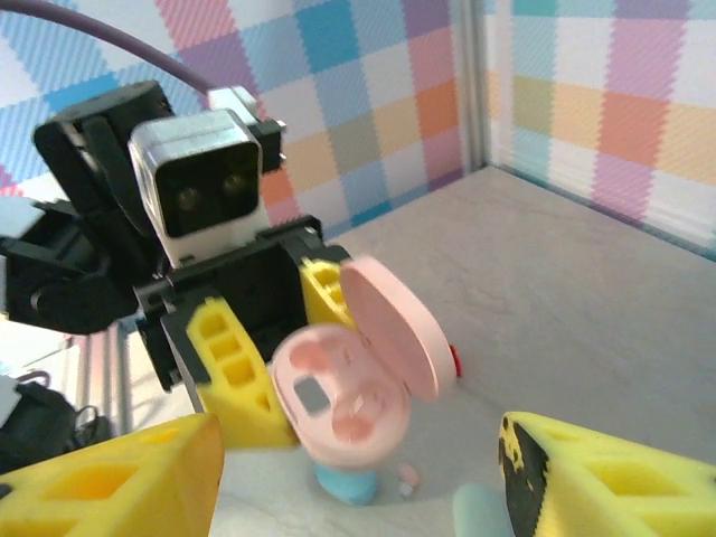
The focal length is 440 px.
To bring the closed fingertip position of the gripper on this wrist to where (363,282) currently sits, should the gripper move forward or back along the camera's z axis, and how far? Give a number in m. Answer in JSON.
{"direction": "forward", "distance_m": 0.059}

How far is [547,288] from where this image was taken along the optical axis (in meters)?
0.56

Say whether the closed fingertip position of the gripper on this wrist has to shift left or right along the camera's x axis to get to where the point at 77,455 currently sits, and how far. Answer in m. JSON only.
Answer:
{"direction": "left", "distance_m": 0.047}

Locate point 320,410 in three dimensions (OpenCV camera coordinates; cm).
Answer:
(-1.1, 4.7, 14.7)

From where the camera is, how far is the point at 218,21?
58.8 cm

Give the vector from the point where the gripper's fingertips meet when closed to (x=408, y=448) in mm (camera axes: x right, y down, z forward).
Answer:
(54, 140, 339)

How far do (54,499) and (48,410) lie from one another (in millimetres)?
426

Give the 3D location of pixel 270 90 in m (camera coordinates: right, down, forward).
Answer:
(-0.124, -0.270, 0.658)

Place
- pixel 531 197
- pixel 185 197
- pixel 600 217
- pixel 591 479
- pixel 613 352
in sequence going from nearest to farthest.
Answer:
1. pixel 591 479
2. pixel 185 197
3. pixel 613 352
4. pixel 600 217
5. pixel 531 197

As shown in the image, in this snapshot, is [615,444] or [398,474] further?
[398,474]

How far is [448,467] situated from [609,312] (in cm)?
26.5

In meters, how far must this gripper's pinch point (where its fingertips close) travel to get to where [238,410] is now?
0.07

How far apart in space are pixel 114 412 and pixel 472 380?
446 mm

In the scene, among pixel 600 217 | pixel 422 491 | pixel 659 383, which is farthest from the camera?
pixel 600 217

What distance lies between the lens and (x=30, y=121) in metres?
0.55

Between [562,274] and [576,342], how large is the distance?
0.386ft

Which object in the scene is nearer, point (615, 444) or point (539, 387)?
point (615, 444)

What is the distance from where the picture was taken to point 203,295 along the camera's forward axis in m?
0.18

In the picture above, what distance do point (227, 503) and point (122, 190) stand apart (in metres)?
0.34

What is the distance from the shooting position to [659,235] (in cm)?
60.0

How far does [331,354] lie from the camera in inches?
6.52

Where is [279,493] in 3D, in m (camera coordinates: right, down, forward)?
(-0.071, 0.217, 0.424)

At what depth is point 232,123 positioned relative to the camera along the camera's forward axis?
0.17m

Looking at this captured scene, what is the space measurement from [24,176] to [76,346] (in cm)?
26.7

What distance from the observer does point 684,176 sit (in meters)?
0.54

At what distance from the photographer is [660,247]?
0.57 meters

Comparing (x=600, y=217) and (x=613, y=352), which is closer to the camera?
(x=613, y=352)
